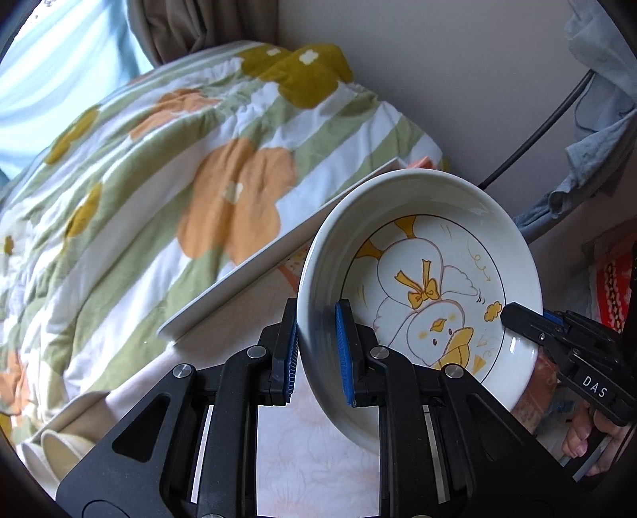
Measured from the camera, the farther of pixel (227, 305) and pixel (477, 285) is pixel (227, 305).
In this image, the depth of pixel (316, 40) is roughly 728 mm.
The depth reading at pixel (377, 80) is 702 mm.
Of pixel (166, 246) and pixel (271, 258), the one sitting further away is pixel (166, 246).
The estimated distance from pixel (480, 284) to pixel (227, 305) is 208 mm.
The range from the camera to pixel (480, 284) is 148 mm.
